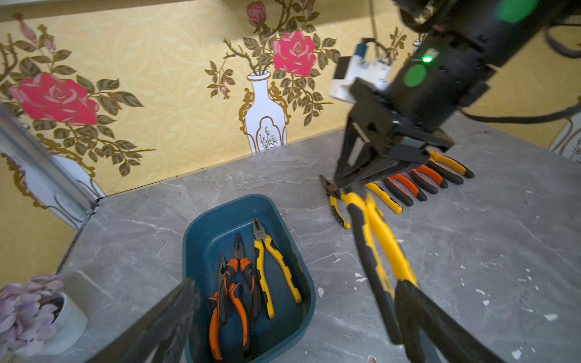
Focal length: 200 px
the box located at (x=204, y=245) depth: 0.39 metres
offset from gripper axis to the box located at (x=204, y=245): 0.17 metres to the left, then 0.20 metres down
